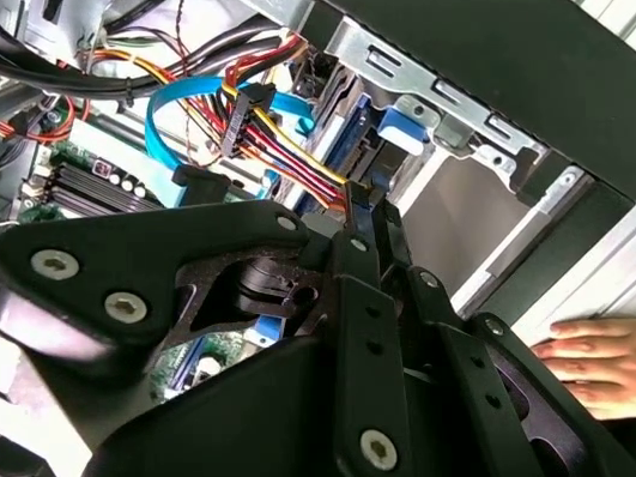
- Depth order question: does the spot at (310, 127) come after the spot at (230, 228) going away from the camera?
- yep
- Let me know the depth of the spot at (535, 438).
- around 4.0 inches
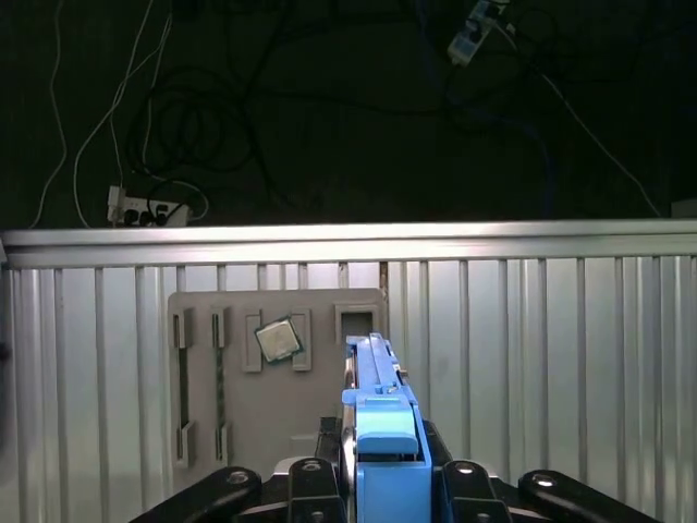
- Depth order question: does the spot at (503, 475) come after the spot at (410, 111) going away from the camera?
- nope
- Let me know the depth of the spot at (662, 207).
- around 50.8 inches
